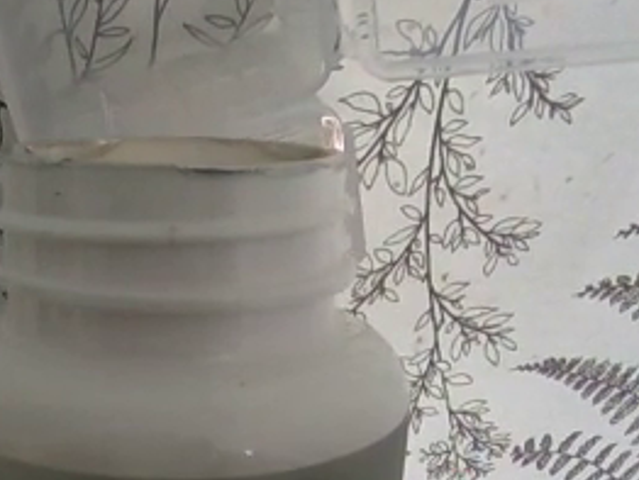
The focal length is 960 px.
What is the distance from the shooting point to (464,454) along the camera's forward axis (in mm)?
193

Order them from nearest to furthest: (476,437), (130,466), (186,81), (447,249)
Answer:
(130,466), (186,81), (447,249), (476,437)

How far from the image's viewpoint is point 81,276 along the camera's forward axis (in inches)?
3.45

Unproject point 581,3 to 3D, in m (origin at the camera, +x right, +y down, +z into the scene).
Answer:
(0.037, -0.033, 0.149)

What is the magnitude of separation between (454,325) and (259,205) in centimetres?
9.2

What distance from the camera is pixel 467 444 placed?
0.192 meters

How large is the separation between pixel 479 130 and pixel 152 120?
5.1cm

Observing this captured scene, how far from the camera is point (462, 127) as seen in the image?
15.4 cm

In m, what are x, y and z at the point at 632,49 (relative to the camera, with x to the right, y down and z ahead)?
(0.046, -0.028, 0.155)

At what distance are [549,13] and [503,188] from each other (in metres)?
0.028

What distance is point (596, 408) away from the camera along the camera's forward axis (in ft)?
0.644

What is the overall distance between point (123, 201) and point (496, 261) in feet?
0.314

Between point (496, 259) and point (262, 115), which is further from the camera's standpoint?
point (496, 259)

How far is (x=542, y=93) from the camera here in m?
0.155

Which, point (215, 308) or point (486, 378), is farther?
point (486, 378)

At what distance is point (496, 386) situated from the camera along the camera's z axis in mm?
185

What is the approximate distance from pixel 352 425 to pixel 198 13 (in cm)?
6.5

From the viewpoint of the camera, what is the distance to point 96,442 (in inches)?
3.28

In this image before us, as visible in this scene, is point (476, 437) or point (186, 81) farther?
point (476, 437)

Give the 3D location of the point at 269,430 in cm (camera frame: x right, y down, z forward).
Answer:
(-0.5, 1.7, 8.7)

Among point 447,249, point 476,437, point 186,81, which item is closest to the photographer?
point 186,81

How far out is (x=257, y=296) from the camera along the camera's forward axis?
9.0 centimetres
